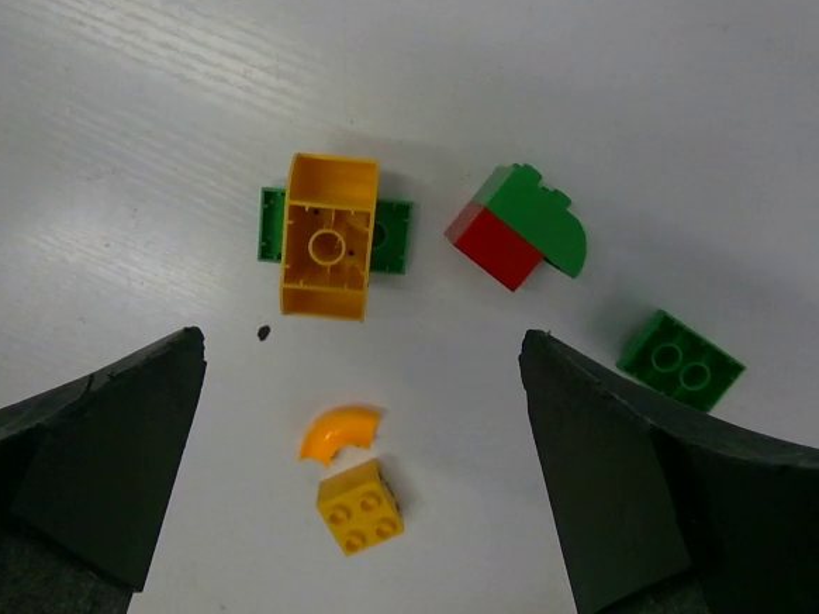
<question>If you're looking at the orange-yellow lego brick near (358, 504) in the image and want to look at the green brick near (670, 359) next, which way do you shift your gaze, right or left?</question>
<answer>Right.</answer>
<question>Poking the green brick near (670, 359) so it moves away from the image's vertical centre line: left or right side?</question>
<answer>Left.</answer>
